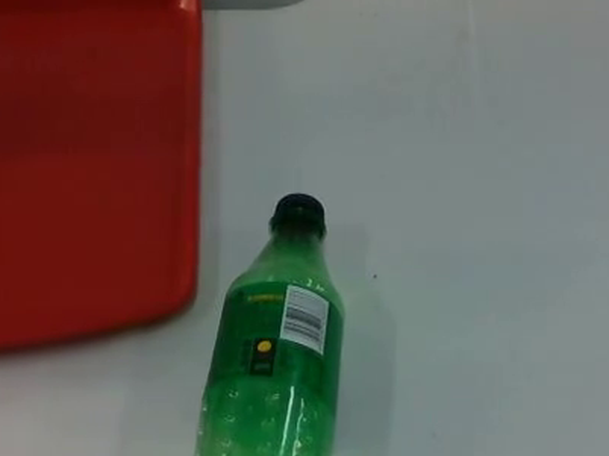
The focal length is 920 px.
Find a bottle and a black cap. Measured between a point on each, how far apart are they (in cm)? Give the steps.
Bottle: at (265, 427), depth ≈ 39.6 cm
Black cap: at (300, 211), depth ≈ 50.7 cm
Difference in the image plane ≈ 10.9 cm
Depth difference = 50.7 - 39.6 = 11.1 cm
Total distance = √(difference in the image plane² + depth difference²) = √(10.9² + 11.1²) = 15.6 cm
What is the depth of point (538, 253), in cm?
53.9
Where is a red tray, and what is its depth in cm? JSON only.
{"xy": [44, 226], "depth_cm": 55.7}
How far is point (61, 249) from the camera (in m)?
0.545
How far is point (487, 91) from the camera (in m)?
0.639
